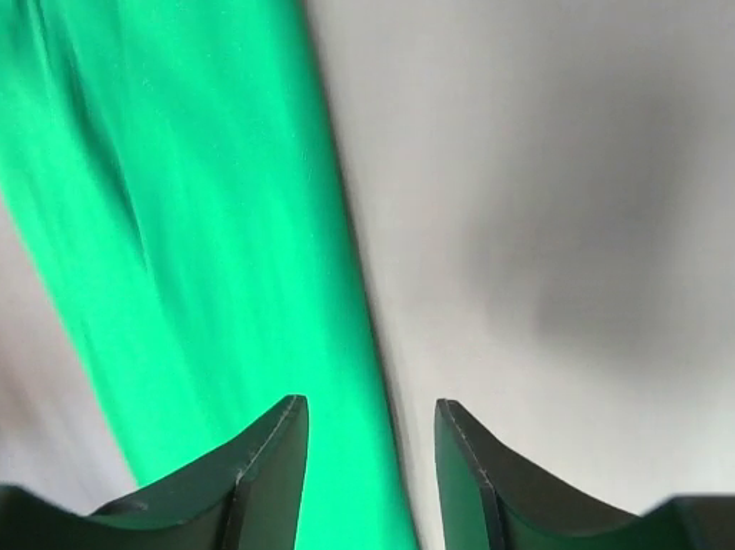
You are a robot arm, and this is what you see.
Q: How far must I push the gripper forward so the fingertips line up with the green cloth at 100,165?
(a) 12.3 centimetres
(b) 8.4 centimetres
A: (a) 12.3 centimetres
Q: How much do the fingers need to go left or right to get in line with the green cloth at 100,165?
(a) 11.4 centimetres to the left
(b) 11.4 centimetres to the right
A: (a) 11.4 centimetres to the left
